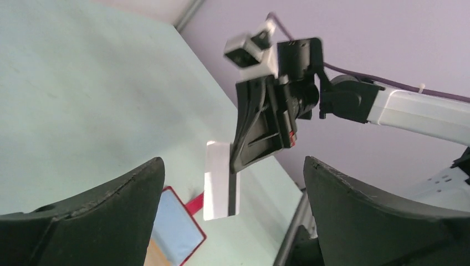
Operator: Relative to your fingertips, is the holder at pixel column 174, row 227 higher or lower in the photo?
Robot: lower
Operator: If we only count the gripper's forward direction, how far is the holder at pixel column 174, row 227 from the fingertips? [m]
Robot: 0.033 meters
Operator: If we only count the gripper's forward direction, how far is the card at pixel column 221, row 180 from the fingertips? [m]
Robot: 0.051 meters
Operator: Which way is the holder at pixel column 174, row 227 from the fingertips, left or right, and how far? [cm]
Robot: left: 8.7 centimeters
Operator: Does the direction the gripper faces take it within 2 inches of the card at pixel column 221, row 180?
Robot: no
